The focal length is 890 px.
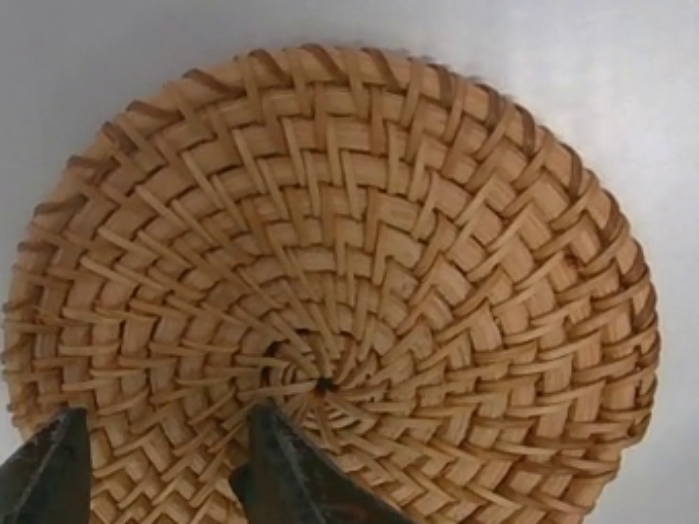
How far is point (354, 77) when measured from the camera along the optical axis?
13.3 cm

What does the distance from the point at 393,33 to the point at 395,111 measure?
0.013 m

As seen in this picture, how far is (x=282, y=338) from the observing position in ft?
0.476

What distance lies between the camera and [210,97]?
133 millimetres

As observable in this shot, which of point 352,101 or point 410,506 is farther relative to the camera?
point 410,506

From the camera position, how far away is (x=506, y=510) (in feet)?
0.510

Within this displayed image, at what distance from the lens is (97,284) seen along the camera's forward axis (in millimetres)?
138

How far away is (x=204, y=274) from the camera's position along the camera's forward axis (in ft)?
0.461

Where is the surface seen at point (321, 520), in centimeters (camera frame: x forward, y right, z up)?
(9.4, -0.3, -2.7)

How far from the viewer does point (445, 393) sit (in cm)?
15.0

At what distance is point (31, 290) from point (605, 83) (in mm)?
93

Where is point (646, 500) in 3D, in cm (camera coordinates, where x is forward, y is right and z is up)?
(16.7, 5.1, -4.3)

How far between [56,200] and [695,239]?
3.95 inches

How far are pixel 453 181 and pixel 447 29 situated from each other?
2.2cm

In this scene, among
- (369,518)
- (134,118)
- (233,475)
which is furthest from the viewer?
(233,475)

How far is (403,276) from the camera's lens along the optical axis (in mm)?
141

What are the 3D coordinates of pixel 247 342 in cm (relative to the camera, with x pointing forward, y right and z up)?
(14.5, -1.7, -1.3)

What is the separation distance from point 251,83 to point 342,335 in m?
0.043

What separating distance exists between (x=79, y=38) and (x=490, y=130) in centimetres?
6.3

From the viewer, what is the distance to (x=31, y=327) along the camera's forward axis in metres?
0.138

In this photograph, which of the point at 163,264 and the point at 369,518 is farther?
the point at 163,264

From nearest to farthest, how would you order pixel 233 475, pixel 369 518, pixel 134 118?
pixel 369 518 < pixel 134 118 < pixel 233 475
